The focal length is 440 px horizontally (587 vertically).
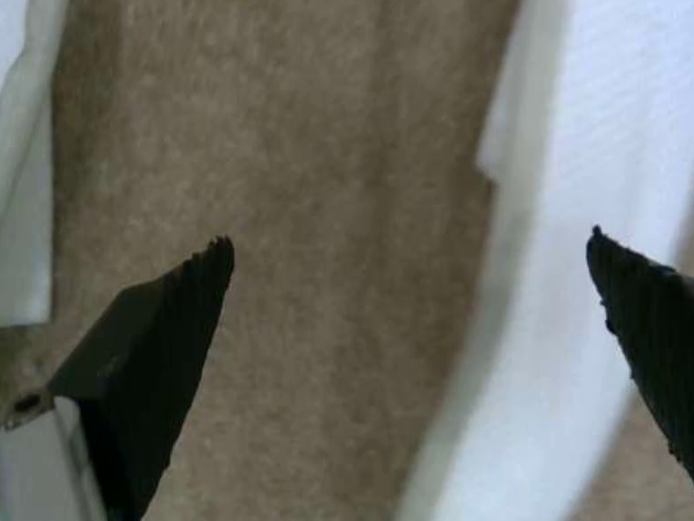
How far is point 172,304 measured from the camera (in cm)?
9.5

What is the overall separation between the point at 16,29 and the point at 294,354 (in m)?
0.13

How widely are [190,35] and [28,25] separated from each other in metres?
0.05

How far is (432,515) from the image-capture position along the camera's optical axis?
0.557ft

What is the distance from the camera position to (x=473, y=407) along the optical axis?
0.16 m

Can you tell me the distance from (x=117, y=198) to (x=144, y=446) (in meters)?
0.12

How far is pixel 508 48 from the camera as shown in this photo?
0.17 m

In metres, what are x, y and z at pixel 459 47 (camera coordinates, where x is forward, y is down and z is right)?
(0.172, -0.064, 0.045)

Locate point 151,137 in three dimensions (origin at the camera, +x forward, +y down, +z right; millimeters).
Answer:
(181, -37, -79)

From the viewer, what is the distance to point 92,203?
0.18 metres

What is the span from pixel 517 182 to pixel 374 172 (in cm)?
5.6

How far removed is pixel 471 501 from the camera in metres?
0.16

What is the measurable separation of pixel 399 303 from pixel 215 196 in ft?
0.27

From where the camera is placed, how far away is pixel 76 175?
18.4cm

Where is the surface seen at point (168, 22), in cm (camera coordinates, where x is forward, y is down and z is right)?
(17.9, -7.2, -7.1)

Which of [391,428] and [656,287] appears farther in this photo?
[391,428]

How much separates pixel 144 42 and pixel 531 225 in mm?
158

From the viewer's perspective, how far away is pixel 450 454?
16.7 centimetres

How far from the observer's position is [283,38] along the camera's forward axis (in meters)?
0.18

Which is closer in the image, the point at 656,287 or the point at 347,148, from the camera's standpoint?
the point at 656,287

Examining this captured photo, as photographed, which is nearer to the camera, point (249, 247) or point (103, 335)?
point (103, 335)
